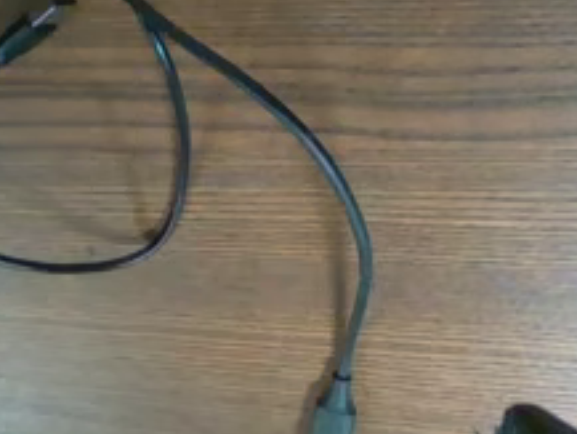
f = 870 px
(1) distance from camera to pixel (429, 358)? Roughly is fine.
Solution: 296mm
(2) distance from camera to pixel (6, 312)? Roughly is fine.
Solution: 325mm
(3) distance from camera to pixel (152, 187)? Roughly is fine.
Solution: 292mm
